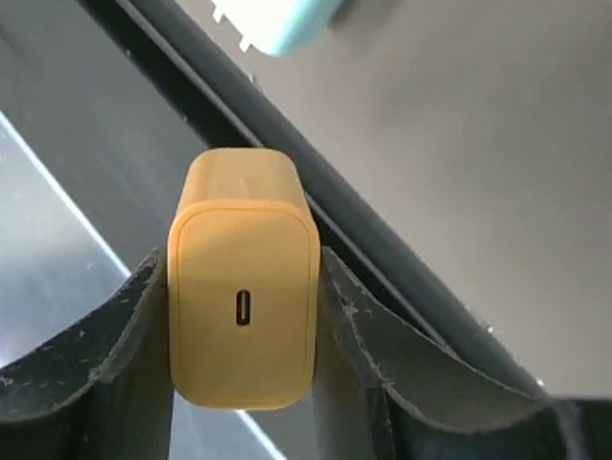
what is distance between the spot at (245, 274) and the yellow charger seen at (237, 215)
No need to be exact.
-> 0.01 m
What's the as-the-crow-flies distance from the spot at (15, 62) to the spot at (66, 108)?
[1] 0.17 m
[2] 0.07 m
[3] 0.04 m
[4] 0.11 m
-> [3]
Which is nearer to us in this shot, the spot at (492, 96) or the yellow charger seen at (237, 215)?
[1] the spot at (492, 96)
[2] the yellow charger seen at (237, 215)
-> [2]
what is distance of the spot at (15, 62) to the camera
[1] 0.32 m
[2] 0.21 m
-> [1]
